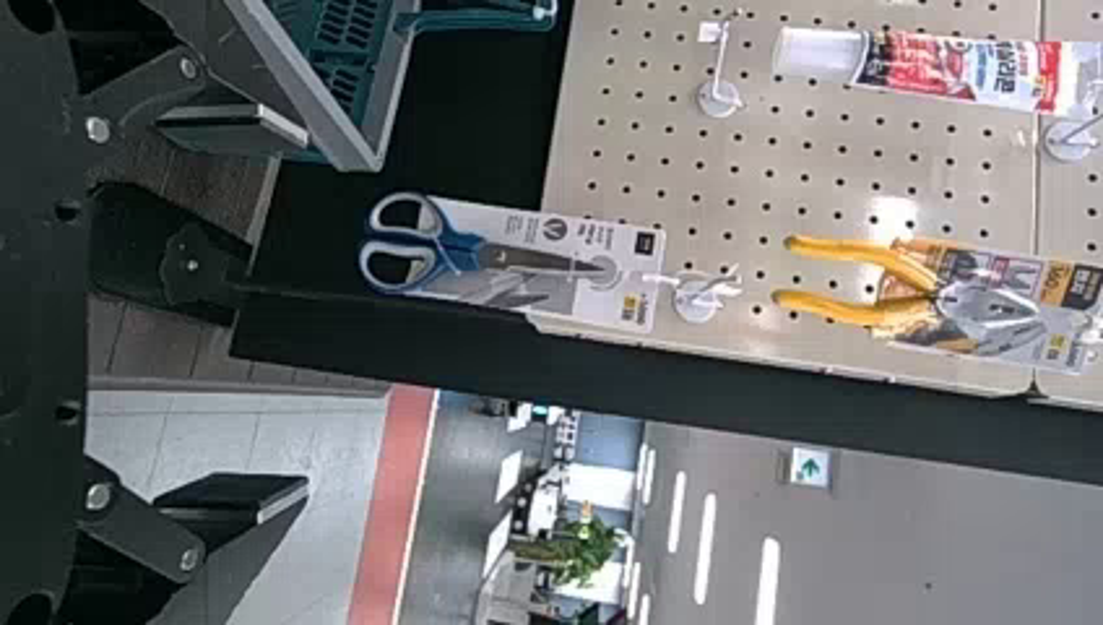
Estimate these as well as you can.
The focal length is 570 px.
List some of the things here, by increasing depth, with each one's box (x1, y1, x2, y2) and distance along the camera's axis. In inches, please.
- yellow handled pliers: [773, 237, 939, 328], 14.4 in
- blue handled scissors: [359, 193, 606, 294], 15.2 in
- red white sealant tube: [773, 29, 1103, 120], 16.3 in
- teal plastic basket: [268, 0, 390, 161], 17.1 in
- white pegboard hook: [645, 266, 741, 323], 17.7 in
- white pegboard hook: [697, 8, 744, 120], 18.7 in
- green potted plant: [510, 505, 622, 586], 160.6 in

